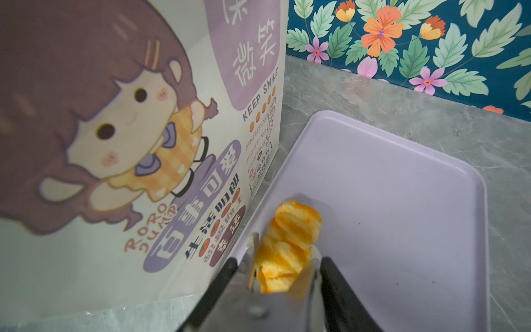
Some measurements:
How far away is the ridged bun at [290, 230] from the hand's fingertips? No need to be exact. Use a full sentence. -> The Euclidean distance from the gripper fingertips to the ridged bun at [290, 230] is 10 centimetres.
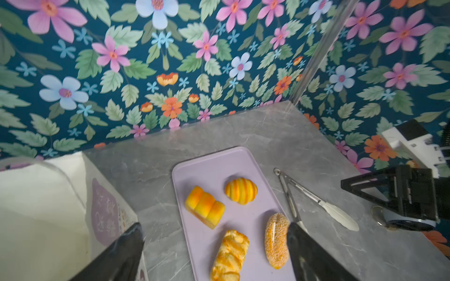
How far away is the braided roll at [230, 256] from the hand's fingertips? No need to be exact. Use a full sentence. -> The Euclidean distance from the gripper fingertips to the braided roll at [230, 256] is 30 centimetres.
